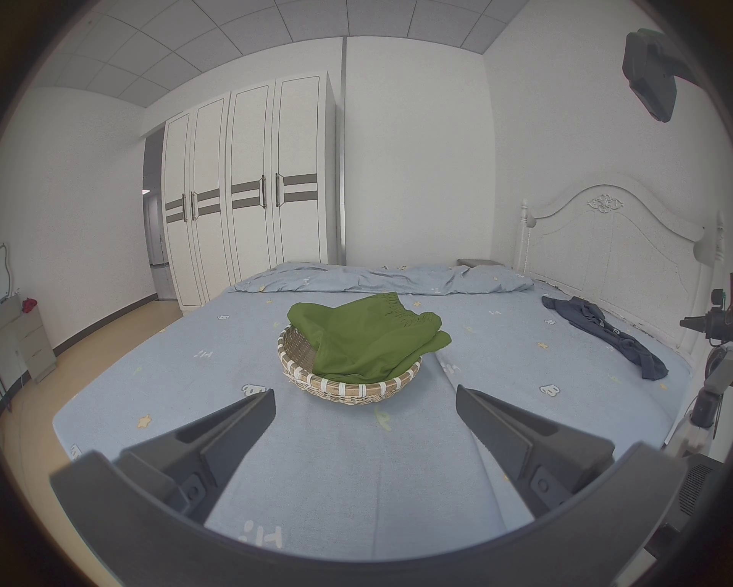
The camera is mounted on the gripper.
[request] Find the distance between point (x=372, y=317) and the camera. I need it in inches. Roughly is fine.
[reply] 16 inches
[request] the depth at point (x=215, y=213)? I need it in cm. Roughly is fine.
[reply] 128 centimeters
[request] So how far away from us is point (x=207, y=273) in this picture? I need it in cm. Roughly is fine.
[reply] 144 centimeters
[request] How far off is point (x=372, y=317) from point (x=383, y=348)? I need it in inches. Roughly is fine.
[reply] 4 inches
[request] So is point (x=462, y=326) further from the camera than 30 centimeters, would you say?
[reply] yes
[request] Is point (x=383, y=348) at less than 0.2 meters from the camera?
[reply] no
